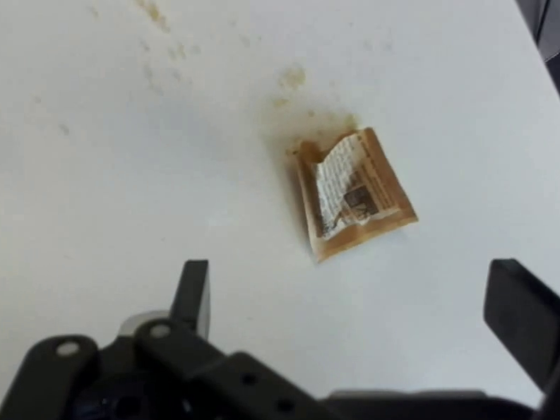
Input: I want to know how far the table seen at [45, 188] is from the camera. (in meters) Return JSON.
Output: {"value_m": 0.218}
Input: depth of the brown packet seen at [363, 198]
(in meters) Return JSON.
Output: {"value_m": 0.226}
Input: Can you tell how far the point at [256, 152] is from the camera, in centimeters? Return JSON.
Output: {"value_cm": 22.1}
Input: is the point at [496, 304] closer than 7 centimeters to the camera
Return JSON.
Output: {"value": false}
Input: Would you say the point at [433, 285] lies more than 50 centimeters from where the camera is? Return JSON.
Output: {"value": false}
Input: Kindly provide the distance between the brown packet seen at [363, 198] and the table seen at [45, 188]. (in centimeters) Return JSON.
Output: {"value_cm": 13.7}
